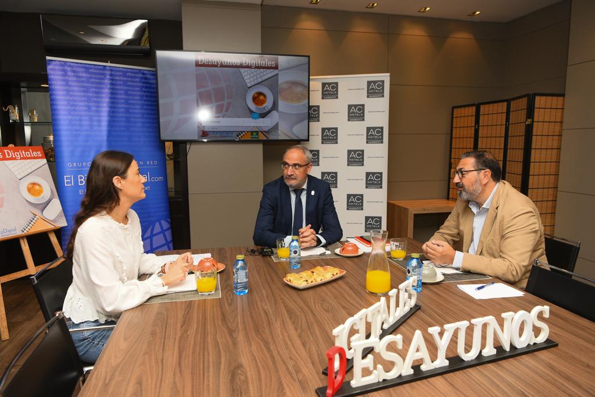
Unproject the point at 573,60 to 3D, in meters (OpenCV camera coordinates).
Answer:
(2.91, -1.46, 3.95)

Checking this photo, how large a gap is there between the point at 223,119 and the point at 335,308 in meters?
2.80

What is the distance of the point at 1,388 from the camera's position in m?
0.91

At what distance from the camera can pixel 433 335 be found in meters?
1.05

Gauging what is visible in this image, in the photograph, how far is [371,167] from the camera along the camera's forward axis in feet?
14.3

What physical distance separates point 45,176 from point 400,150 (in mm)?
4080

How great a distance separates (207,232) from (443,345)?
3305 mm

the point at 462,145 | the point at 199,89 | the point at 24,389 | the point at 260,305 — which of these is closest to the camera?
the point at 24,389

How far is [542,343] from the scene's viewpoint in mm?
1203

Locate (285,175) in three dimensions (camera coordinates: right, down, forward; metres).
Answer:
(-0.09, -0.17, 2.77)

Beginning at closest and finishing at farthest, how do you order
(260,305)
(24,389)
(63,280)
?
(24,389) < (260,305) < (63,280)

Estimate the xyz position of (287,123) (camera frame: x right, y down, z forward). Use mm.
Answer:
(-102, -793, 3979)

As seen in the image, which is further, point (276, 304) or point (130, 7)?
point (130, 7)

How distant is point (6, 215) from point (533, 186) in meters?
5.05

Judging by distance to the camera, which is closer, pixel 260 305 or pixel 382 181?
pixel 260 305

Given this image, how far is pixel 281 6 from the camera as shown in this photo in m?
4.50

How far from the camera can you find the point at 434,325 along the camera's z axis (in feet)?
4.33

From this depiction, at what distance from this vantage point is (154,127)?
12.8 feet

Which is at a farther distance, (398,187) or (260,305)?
(398,187)

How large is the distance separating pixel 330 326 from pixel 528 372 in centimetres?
60

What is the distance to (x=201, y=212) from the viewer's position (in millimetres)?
4020

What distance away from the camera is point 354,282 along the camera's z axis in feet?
5.74

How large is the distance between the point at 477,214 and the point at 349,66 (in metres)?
3.12
